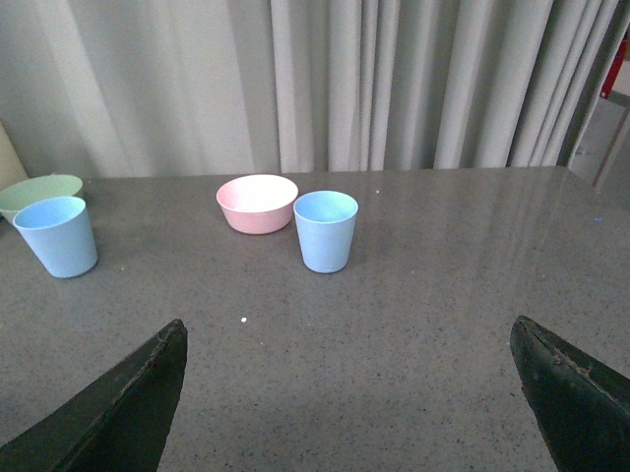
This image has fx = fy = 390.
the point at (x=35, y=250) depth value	45.9 centimeters
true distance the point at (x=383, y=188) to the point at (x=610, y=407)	64.0 centimeters
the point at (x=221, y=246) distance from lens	54.4 centimeters
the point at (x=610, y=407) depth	7.0 centimeters
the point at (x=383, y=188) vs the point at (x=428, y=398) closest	The point at (x=428, y=398)
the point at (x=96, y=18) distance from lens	58.7 centimeters
